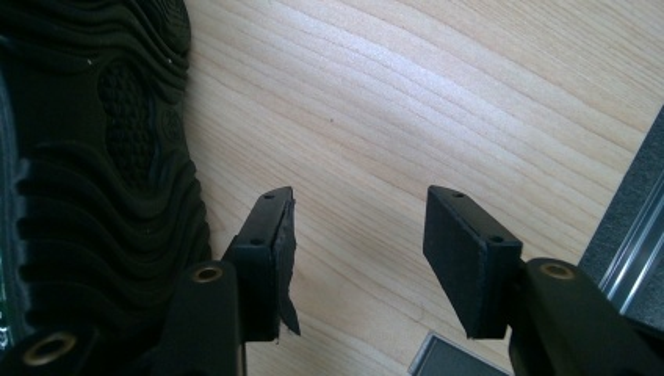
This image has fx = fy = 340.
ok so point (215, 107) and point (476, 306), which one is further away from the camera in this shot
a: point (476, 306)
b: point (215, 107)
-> b
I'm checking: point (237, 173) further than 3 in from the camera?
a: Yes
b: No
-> a
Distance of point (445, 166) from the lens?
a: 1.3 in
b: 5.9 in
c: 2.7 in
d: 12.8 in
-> b
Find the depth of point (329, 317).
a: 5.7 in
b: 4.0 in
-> a
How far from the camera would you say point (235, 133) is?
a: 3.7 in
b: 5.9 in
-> b
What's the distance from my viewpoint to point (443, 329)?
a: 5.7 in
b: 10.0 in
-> a
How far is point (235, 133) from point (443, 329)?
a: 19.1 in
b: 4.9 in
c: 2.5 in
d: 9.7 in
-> b
